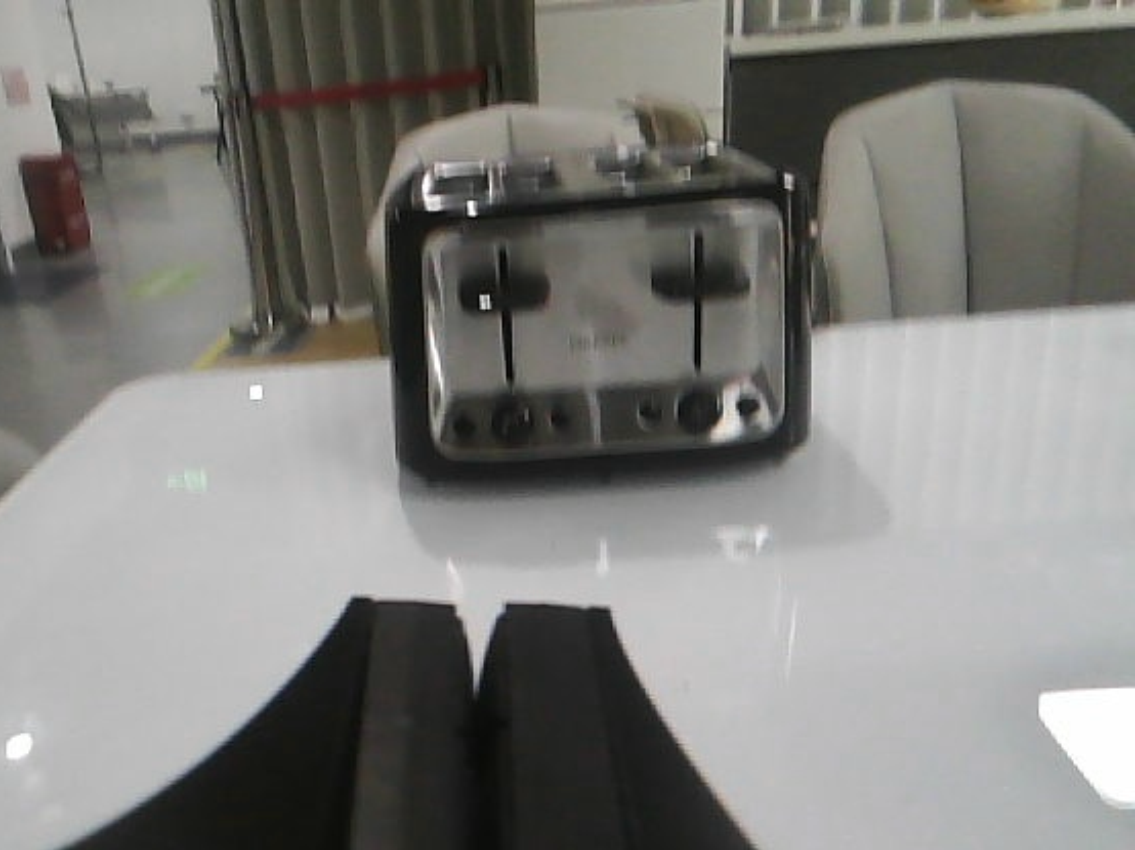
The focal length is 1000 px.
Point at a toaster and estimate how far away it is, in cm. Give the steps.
Position in the image: (599, 306)
Edge pixels: (382, 322), (805, 292)
Size in pixels = sqrt((805 - 382)^2 + (322 - 292)^2) = 424 px
True size ≈ 25.9 cm
Depth = focal length * true size / size in pixels = 1000 * 25.9 / 424 = 61.1 cm
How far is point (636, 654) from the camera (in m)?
0.467
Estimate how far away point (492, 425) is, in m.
0.627
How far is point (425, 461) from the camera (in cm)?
64.3
